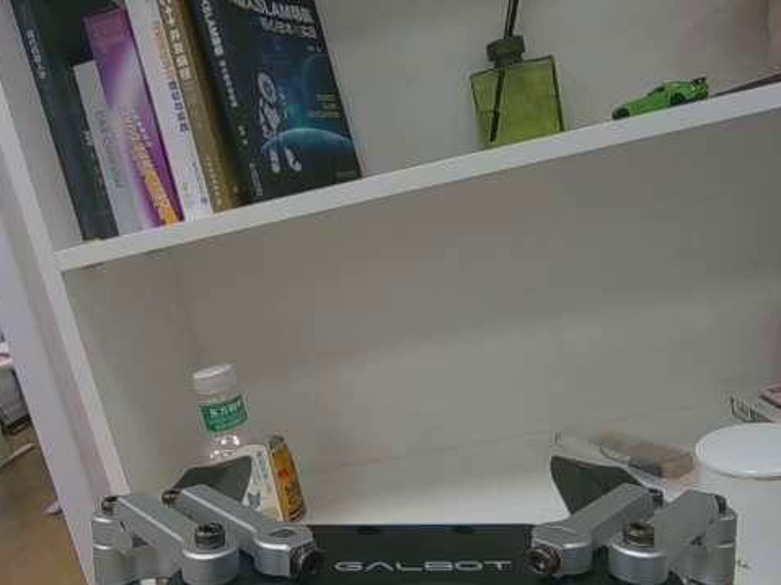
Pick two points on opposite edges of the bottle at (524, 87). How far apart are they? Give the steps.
True span ≈ 8.7 cm
Edges: (473, 96), (556, 82)
Span in pixels = √((556 - 473)² + (96 - 82)²) = 84 px
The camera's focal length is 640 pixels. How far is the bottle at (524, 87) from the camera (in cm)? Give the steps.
Distance from the camera = focal length · true span / span in pixels = 640 · 8.7 / 84 = 66.3 cm
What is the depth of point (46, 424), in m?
0.854
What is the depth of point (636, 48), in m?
0.688
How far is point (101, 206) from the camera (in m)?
0.614
